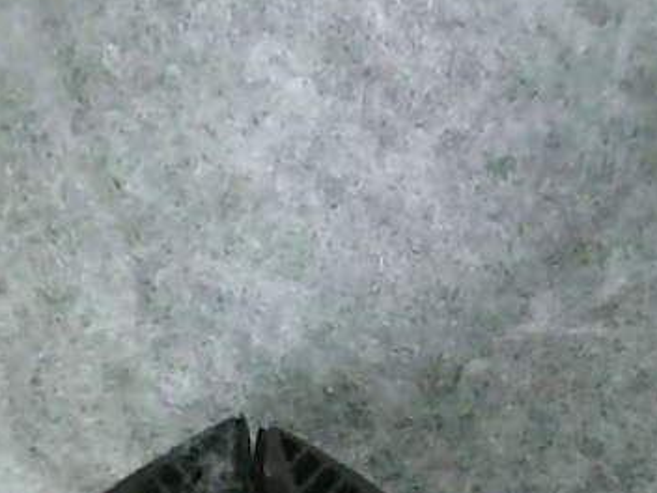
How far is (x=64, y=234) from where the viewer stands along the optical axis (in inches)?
5.68

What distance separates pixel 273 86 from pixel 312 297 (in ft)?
0.127

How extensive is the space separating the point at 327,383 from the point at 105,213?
4.9 cm

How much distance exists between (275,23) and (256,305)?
51 millimetres

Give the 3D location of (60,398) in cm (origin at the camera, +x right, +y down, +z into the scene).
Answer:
(-4.5, 2.6, 14.0)

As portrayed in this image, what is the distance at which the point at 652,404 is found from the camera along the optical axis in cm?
15.7

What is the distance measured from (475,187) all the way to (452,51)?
0.026m

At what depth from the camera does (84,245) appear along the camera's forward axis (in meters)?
0.145

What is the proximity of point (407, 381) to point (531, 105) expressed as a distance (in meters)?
0.057

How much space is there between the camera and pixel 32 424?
0.139m

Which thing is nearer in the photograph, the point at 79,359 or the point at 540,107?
the point at 79,359

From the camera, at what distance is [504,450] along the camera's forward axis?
15.1 cm

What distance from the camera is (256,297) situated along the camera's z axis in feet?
0.487

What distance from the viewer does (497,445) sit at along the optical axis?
0.151 m

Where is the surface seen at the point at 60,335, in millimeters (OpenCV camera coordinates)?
(-46, 15, 142)

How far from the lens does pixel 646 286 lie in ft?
0.525

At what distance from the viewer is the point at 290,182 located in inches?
6.01

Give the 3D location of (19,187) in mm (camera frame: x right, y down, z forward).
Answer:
(-53, -10, 144)

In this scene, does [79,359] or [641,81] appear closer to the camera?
[79,359]

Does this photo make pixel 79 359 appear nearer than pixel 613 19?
Yes

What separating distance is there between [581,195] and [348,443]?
0.064 meters
